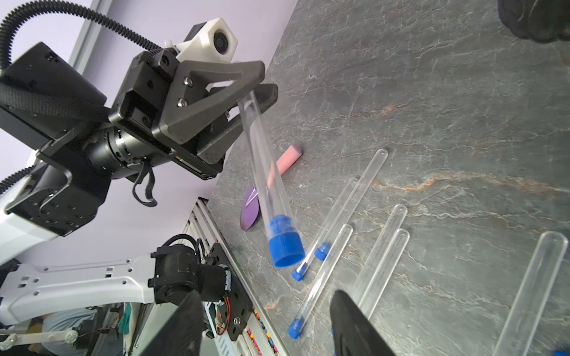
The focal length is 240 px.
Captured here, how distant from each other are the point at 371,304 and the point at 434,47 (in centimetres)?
30.2

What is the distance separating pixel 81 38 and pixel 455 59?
0.647m

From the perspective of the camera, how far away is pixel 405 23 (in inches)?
14.20

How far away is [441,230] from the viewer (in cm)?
25.5

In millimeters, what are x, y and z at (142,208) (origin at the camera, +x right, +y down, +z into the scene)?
(-409, 81, 655)

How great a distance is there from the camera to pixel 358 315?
0.084m

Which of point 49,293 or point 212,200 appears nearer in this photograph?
point 49,293

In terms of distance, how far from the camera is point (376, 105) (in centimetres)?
35.4

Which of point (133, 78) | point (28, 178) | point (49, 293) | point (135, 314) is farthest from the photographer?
point (135, 314)

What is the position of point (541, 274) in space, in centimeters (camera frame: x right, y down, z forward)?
(19.2, 6.8, 20.0)

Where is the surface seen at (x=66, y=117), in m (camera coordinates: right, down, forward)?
(-0.168, -0.043, 0.168)

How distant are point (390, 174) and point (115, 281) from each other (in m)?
0.424

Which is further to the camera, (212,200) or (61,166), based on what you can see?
(212,200)

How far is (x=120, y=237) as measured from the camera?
2.139ft

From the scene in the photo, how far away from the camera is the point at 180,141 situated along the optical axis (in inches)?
6.59

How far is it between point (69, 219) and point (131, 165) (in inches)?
3.12

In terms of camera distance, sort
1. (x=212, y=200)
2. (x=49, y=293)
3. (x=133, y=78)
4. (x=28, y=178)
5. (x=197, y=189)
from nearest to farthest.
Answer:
(x=133, y=78)
(x=28, y=178)
(x=49, y=293)
(x=212, y=200)
(x=197, y=189)

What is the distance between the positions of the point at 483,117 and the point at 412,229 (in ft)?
0.416

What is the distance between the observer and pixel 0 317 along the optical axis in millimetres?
283

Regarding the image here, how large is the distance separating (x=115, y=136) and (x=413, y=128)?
1.046 ft

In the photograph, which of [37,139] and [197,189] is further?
[197,189]

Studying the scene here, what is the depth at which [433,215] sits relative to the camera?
0.867 ft

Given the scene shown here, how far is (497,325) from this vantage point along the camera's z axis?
21.0cm
